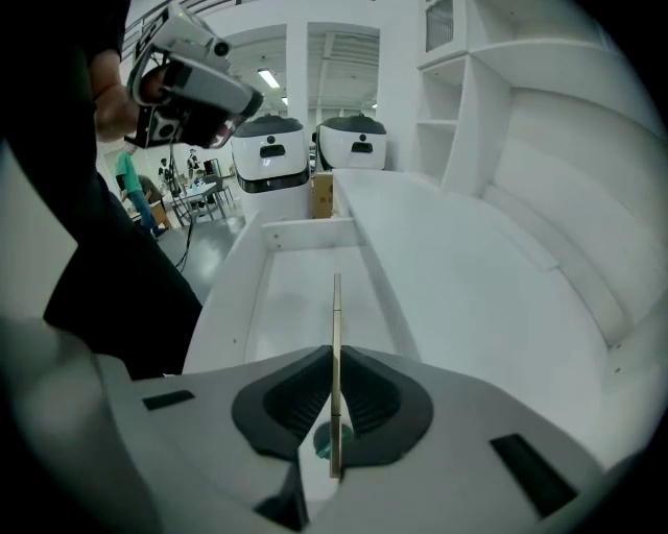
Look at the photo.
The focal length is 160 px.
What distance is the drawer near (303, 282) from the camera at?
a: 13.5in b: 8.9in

a

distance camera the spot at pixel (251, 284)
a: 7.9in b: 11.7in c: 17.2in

b

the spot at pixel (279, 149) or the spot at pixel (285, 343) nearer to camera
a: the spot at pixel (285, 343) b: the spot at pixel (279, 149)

a

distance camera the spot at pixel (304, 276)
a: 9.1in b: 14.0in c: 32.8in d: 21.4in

b

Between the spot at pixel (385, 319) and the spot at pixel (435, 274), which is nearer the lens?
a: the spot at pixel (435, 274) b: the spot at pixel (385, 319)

a

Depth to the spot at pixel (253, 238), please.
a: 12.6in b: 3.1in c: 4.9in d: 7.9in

a

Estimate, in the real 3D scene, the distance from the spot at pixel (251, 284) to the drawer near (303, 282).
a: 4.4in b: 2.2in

a

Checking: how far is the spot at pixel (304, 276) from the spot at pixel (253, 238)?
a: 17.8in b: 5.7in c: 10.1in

b

